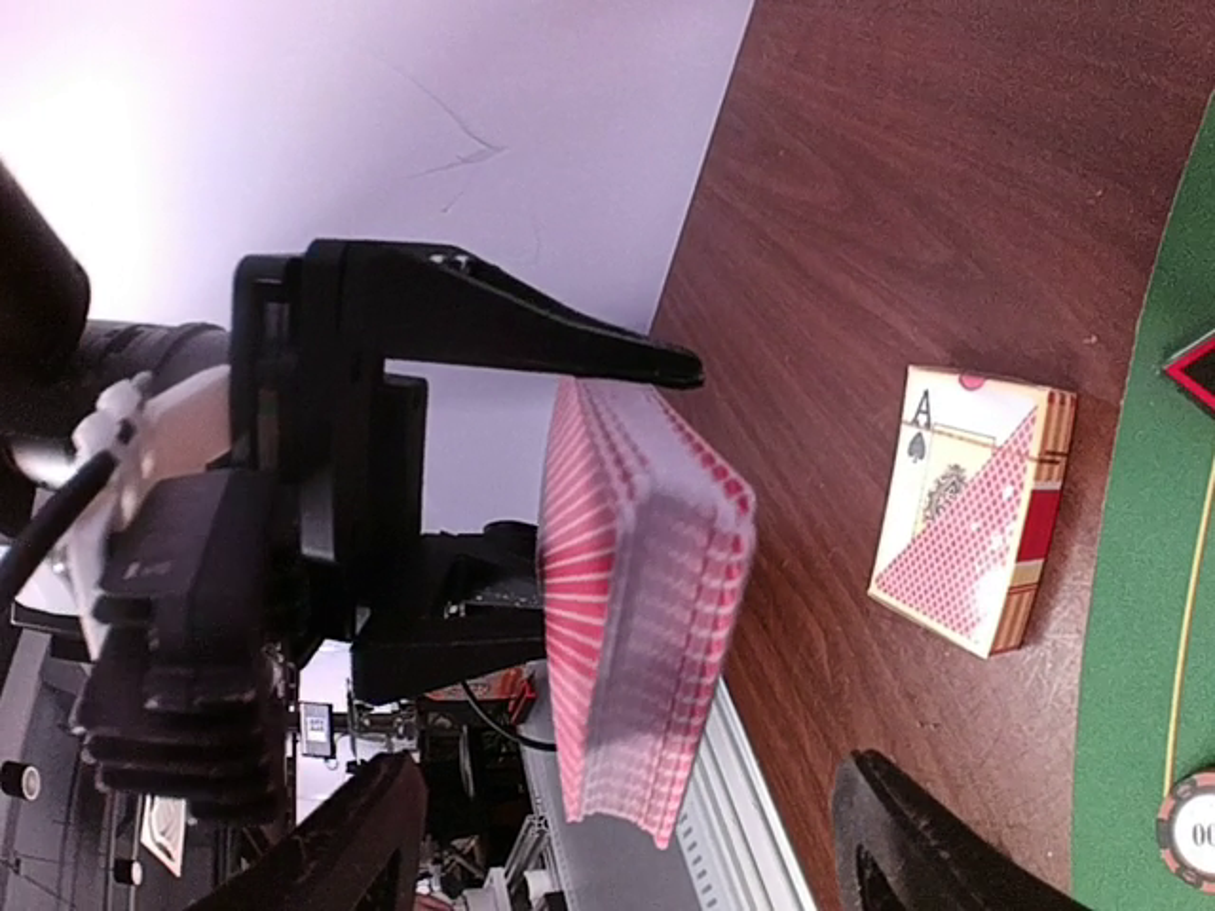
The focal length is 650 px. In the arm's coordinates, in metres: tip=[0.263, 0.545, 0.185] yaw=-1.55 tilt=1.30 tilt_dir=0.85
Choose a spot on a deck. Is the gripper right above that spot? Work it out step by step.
Deck: pixel (636, 608)
Going straight down, the gripper lands at: (628, 795)
Offset right in the image: about 0.019 m
Offset up in the image: about 0.030 m
Image right, in the arm's axes = (cos(yaw), sin(yaw)) = (cos(-1.55), sin(-1.55)) = (0.021, -1.000)
Image up, in the arm's axes = (-sin(yaw), cos(yaw)) = (1.000, 0.021)
Move = offset right * image right + offset up * image up = 0.019 * (0.021, -1.000) + 0.030 * (1.000, 0.021) = (0.030, -0.018) m
Target = tip + move = (0.263, 0.545) + (0.030, -0.018) = (0.293, 0.527) m
Distance to move = sqrt(0.030^2 + (-0.018)^2) = 0.035 m
Lined up (within 0.02 m)? 0.035 >= 0.02, so no
